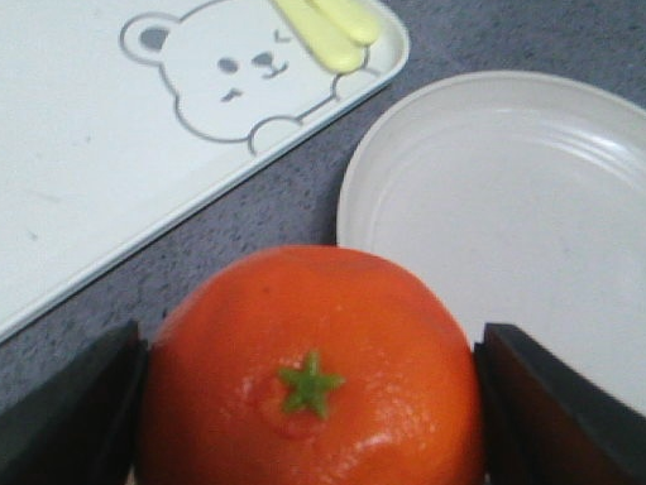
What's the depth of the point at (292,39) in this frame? Its depth is about 0.318 m.
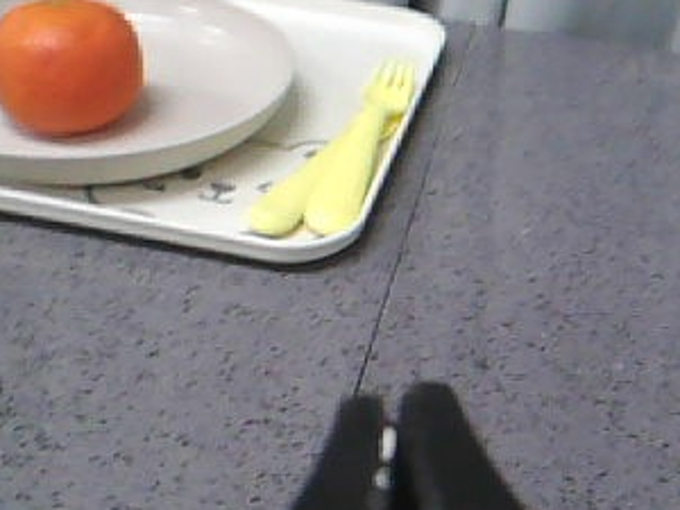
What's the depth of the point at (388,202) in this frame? Its depth is about 0.508 m.
